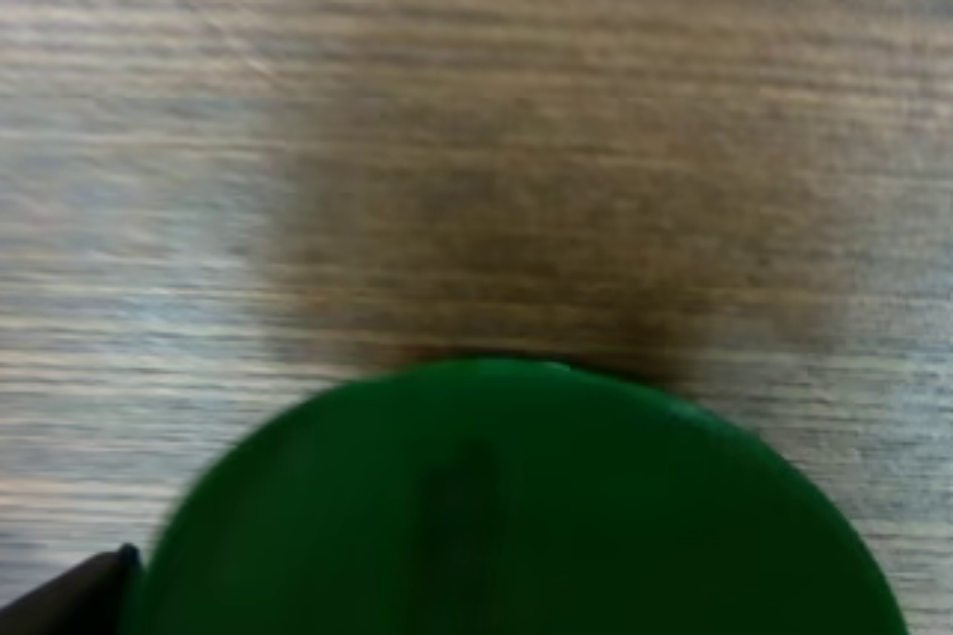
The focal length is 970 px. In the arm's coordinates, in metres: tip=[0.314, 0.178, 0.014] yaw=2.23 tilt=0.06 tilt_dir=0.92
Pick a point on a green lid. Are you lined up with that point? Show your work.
Green lid: pixel (506, 580)
Where the gripper would land: (558, 602)
Gap right in the picture ≈ -0.005 m
Gap up in the picture ≈ 0.010 m
Picture right, in the arm's axes = (cos(yaw), sin(yaw)) = (cos(2.23), sin(2.23)) = (-0.612, 0.790)
Picture up, in the arm's axes = (-sin(yaw), cos(yaw)) = (-0.790, -0.612)
Move = gap right × picture right + gap up × picture up = -0.005 × (-0.612, 0.790) + 0.010 × (-0.790, -0.612) = (-0.005, -0.010) m
Goal = tip + move = (0.314, 0.178) + (-0.005, -0.010) = (0.309, 0.168) m
Distance to move = √((-0.005)² + (-0.010)²) = 0.011 m
Lined up (within 0.02 m)? 0.011 < 0.02, so yes
